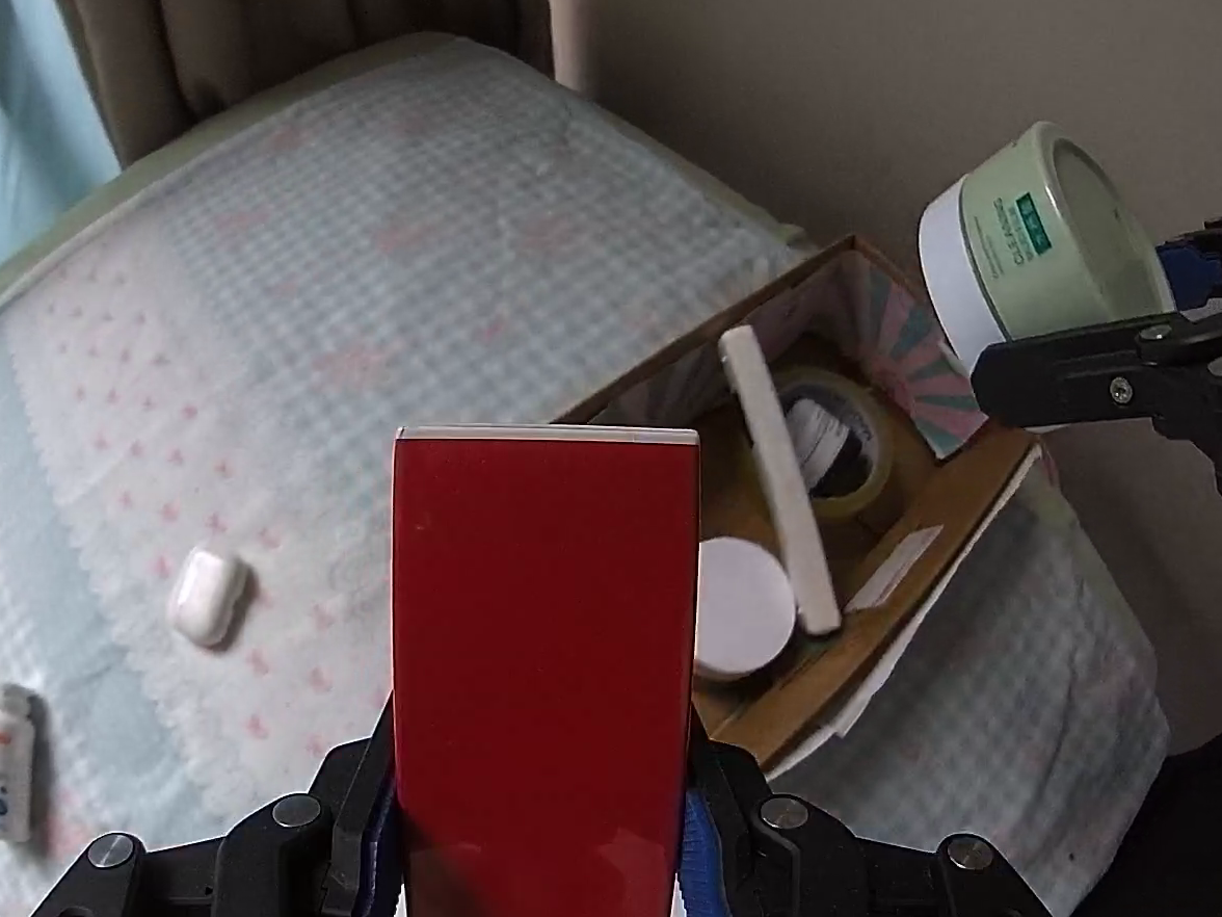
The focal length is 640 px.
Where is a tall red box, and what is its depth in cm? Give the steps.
Location: (541, 706)
Edges: (394, 736), (685, 736)
Apparent span = 685 - 394 = 291 px
Real span: about 3.9 cm
Depth = focal length * real span / apparent span = 640 * 3.9 / 291 = 8.6 cm
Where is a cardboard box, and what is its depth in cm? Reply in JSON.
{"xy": [926, 528], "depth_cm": 30.8}
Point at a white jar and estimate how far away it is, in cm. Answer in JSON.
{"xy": [738, 602], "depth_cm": 30.2}
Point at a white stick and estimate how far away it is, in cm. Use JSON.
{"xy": [780, 487], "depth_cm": 28.9}
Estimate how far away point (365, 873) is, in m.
0.07
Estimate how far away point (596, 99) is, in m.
0.75
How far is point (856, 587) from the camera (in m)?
0.32
